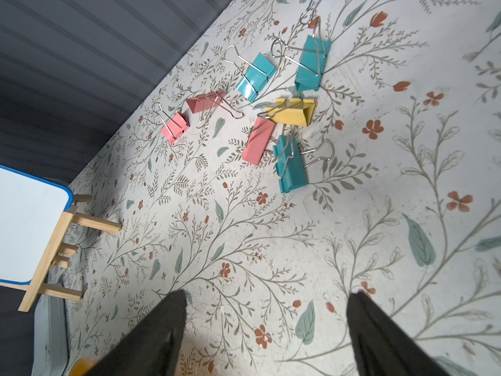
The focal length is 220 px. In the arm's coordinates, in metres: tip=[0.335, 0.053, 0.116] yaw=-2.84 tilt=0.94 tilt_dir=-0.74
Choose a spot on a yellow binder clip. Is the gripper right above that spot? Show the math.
Yellow binder clip: pixel (291, 112)
Where the gripper would land: (342, 281)
Error right in the picture: about -0.032 m
Error up in the picture: about 0.150 m
Picture right, in the arm's axes = (cos(yaw), sin(yaw)) = (cos(-2.84), sin(-2.84)) = (-0.955, -0.297)
Picture up, in the arm's axes = (-sin(yaw), cos(yaw)) = (0.297, -0.955)
Move = error right * picture right + error up * picture up = -0.032 * (-0.955, -0.297) + 0.150 * (0.297, -0.955) = (0.075, -0.134) m
Goal = tip + move = (0.335, 0.053) + (0.075, -0.134) = (0.410, -0.081) m
Distance to move = sqrt(0.075^2 + (-0.134)^2) = 0.154 m
Lined up (within 0.02 m)? 0.154 >= 0.02, so no
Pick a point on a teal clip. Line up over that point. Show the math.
Teal clip: pixel (257, 76)
Where the gripper would land: (342, 281)
Error right in the picture: about -0.080 m
Error up in the picture: about 0.219 m
Picture right, in the arm's axes = (cos(yaw), sin(yaw)) = (cos(-2.84), sin(-2.84)) = (-0.955, -0.297)
Picture up, in the arm's axes = (-sin(yaw), cos(yaw)) = (0.297, -0.955)
Move = error right * picture right + error up * picture up = -0.080 * (-0.955, -0.297) + 0.219 * (0.297, -0.955) = (0.141, -0.185) m
Goal = tip + move = (0.335, 0.053) + (0.141, -0.185) = (0.476, -0.132) m
Distance to move = sqrt(0.141^2 + (-0.185)^2) = 0.233 m
Lined up before the move (within 0.02 m)? 0.233 >= 0.02, so no
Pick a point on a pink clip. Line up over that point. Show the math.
Pink clip: pixel (206, 101)
Where the gripper would land: (342, 281)
Error right in the picture: about -0.154 m
Error up in the picture: about 0.203 m
Picture right, in the arm's axes = (cos(yaw), sin(yaw)) = (cos(-2.84), sin(-2.84)) = (-0.955, -0.297)
Picture up, in the arm's axes = (-sin(yaw), cos(yaw)) = (0.297, -0.955)
Move = error right * picture right + error up * picture up = -0.154 * (-0.955, -0.297) + 0.203 * (0.297, -0.955) = (0.207, -0.148) m
Goal = tip + move = (0.335, 0.053) + (0.207, -0.148) = (0.542, -0.095) m
Distance to move = sqrt(0.207^2 + (-0.148)^2) = 0.254 m
Lined up before the move (within 0.02 m)? 0.254 >= 0.02, so no
